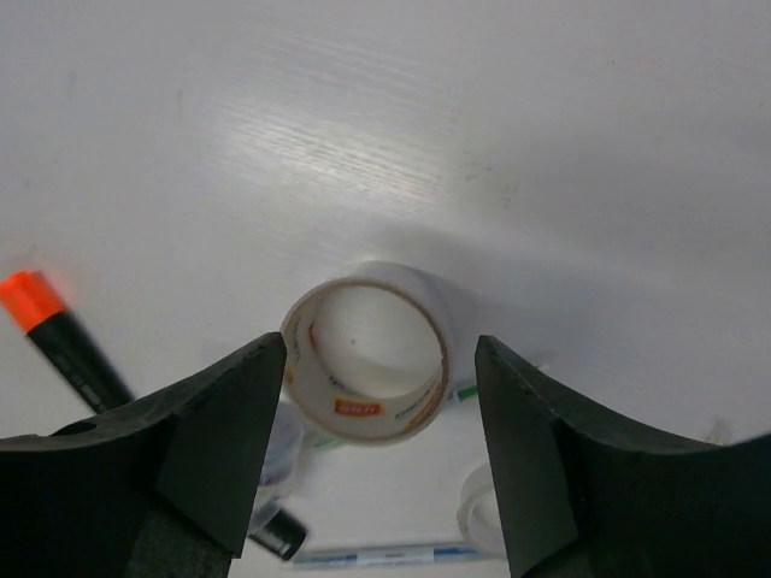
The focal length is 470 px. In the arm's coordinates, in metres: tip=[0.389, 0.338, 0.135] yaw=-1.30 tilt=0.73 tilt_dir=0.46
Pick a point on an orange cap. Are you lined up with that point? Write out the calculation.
Orange cap: at (28, 298)
Where the gripper would land if it went straight down: (417, 293)
Offset right in the picture ≈ -0.230 m
Offset up in the picture ≈ -0.008 m
Picture right, in the arm's axes = (cos(yaw), sin(yaw)) = (cos(-1.30), sin(-1.30)) = (0.267, -0.964)
Picture up, in the arm's axes = (-sin(yaw), cos(yaw)) = (0.964, 0.267)
Move = offset right × picture right + offset up × picture up = -0.230 × (0.267, -0.964) + (-0.008) × (0.964, 0.267) = (-0.069, 0.220) m
Target = tip + move = (0.389, 0.338) + (-0.069, 0.220) = (0.320, 0.558) m
Length of the move = √((-0.069)² + 0.220²) = 0.231 m
Lined up (within 0.02 m)? 0.231 ≥ 0.02, so no
